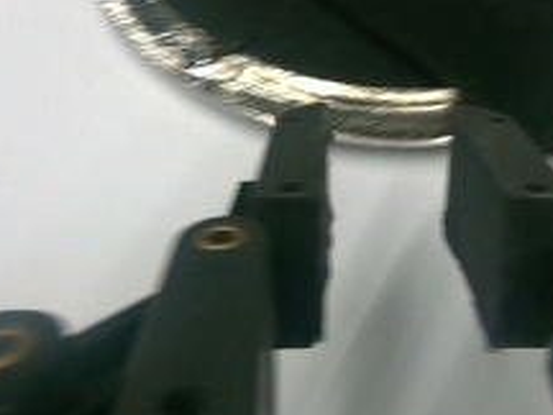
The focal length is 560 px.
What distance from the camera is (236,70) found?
0.512ft

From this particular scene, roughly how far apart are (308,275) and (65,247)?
0.09 metres

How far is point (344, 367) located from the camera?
0.12 metres

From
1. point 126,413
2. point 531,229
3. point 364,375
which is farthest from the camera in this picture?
point 364,375

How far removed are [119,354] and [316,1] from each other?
0.12 meters

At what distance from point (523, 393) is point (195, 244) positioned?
0.261 ft

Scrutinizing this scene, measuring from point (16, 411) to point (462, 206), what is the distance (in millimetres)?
68

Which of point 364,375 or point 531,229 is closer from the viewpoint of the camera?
point 531,229

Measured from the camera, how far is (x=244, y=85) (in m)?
0.15

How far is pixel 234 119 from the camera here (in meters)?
0.16

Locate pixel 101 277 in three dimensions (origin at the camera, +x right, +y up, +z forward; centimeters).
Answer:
(-4.1, -1.7, 14.2)

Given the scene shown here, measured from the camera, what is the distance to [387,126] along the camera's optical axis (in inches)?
5.42

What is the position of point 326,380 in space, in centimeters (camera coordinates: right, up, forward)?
(1.1, -3.7, 12.1)

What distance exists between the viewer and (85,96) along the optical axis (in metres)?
0.17

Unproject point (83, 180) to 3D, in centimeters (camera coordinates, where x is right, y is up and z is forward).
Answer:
(-5.1, 0.7, 15.7)

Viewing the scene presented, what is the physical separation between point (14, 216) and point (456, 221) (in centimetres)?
11.5

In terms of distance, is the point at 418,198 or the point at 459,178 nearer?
the point at 459,178

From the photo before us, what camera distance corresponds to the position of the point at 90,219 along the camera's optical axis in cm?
15.1

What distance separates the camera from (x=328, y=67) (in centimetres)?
14.8

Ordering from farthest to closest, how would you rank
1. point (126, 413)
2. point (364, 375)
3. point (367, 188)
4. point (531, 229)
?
point (367, 188) → point (364, 375) → point (531, 229) → point (126, 413)

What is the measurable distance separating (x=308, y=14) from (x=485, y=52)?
5.3 cm

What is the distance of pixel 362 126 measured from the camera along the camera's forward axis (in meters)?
0.14

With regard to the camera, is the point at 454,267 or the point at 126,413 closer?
the point at 126,413
